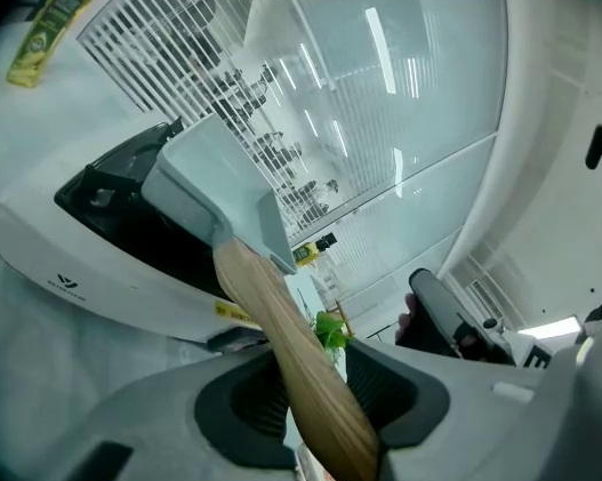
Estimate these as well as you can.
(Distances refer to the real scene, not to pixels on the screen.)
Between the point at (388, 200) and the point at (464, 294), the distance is 3.1 m.
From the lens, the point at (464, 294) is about 2.3 m away.
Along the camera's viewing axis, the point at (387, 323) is 3.0 m out.
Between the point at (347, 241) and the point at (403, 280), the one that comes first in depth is the point at (347, 241).
